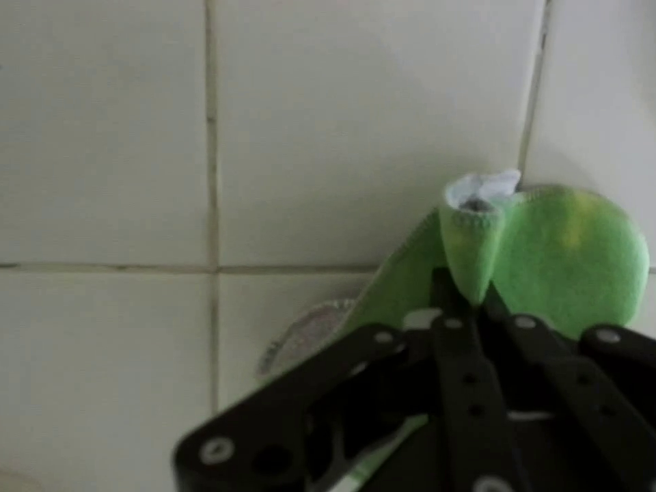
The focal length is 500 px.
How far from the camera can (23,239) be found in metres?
0.17

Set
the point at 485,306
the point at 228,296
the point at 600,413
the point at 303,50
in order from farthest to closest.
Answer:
the point at 228,296 → the point at 303,50 → the point at 485,306 → the point at 600,413

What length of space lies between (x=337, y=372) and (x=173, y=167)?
0.10 meters

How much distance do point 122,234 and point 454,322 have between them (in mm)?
113

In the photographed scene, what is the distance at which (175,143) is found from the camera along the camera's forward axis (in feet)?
0.55

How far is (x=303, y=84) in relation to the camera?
0.544 ft

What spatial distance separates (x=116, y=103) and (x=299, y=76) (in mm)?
57

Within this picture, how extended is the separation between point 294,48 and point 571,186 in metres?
0.12

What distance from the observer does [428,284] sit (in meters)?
0.16

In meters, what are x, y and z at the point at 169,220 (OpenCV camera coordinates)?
(-0.053, -0.009, 0.174)

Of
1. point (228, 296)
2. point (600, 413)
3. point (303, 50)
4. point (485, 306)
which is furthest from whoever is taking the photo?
point (228, 296)

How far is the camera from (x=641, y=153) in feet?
0.62

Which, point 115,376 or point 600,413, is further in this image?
point 115,376

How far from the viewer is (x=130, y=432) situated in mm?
196

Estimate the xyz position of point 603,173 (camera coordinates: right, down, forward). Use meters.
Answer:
(0.109, -0.029, 0.191)

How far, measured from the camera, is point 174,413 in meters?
0.20

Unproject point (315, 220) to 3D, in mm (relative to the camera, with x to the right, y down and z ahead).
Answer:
(-4, -9, 180)

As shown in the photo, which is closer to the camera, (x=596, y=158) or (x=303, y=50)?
(x=303, y=50)

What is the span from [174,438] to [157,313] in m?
0.05

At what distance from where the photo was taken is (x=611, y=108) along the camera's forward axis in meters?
0.18

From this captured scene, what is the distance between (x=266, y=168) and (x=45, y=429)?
125 millimetres

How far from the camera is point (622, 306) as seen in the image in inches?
6.68
